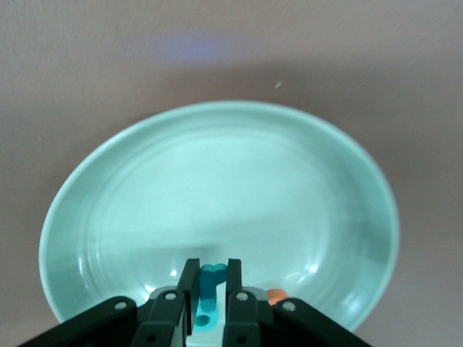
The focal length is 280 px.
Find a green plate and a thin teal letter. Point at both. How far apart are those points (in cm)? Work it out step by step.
Green plate: pixel (217, 181), depth ≈ 15.5 cm
Thin teal letter: pixel (210, 280), depth ≈ 14.5 cm
Offset in the image plane ≈ 5.1 cm
Depth offset = 15.5 - 14.5 = 1.0 cm
Distance = sqrt(offset in the image plane^2 + depth offset^2) = sqrt(5.1^2 + 1.0^2) = 5.2 cm
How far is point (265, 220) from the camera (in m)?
0.168
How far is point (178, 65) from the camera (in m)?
0.136
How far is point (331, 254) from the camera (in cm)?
17.8
